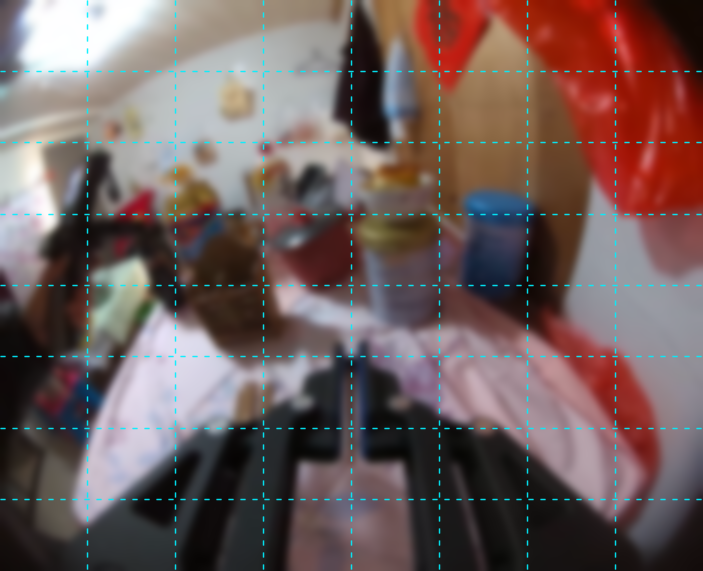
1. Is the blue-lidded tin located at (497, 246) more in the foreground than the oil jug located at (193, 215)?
Yep
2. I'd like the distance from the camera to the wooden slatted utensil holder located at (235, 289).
Looks like 423 millimeters.
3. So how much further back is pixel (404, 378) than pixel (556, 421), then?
It's 130 millimeters farther away.
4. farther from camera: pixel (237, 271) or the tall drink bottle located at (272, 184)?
The tall drink bottle located at (272, 184) is further away.
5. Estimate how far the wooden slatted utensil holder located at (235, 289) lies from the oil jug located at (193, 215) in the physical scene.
roughly 312 millimeters
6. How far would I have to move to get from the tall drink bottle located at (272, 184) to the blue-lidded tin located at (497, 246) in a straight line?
approx 497 millimeters
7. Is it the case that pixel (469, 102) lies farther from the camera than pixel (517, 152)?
Yep
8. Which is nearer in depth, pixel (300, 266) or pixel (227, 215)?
It's pixel (300, 266).
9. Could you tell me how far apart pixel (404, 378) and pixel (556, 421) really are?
roughly 232 millimeters
